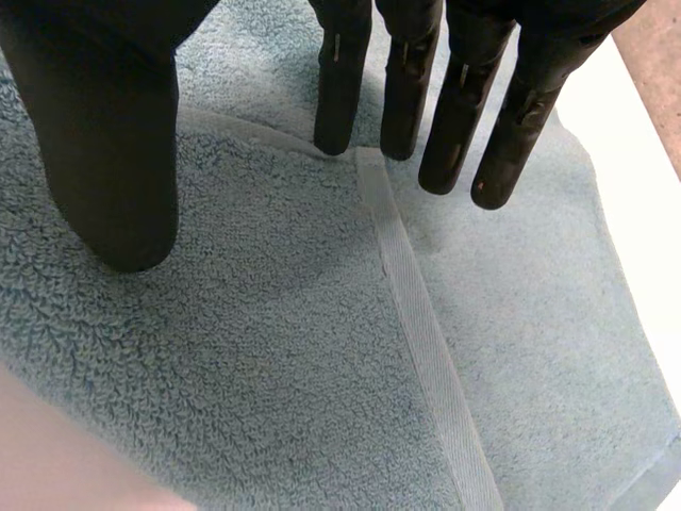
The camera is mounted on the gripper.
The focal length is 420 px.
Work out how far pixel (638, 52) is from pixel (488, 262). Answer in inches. 18.6
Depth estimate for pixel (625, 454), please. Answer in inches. 8.9
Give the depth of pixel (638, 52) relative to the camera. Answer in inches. 19.6
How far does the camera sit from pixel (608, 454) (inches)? 8.6
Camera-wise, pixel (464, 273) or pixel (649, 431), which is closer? pixel (464, 273)
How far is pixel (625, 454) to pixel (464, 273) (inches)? 5.6
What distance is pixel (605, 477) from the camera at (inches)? 8.4
